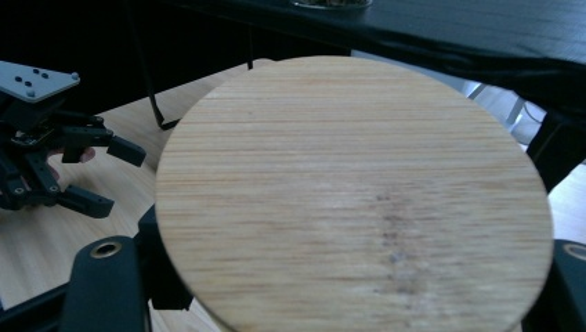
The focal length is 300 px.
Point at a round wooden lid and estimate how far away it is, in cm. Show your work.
Position in the image: (353, 210)
Edges: (156, 194), (545, 194)
Span in the image = 545 - 156 = 389 px
Real span ≈ 8.8 cm
Distance = focal length · real span / span in the image = 300 · 8.8 / 389 = 6.8 cm
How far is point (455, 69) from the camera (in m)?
0.15
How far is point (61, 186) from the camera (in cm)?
38.8
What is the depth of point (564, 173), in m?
0.14
